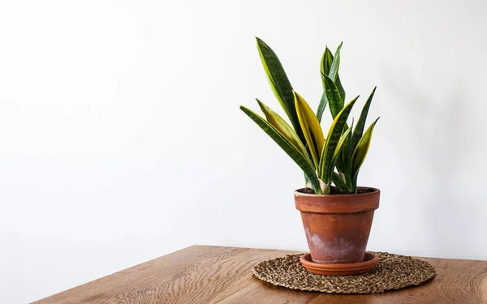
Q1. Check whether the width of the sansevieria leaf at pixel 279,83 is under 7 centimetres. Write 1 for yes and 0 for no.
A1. 1

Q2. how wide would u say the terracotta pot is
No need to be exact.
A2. Approx. 16 centimetres

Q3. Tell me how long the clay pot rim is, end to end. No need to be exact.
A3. Approx. 16 centimetres

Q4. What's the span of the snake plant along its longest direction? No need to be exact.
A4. Approx. 34 centimetres

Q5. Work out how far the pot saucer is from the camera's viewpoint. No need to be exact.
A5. Approx. 165 centimetres

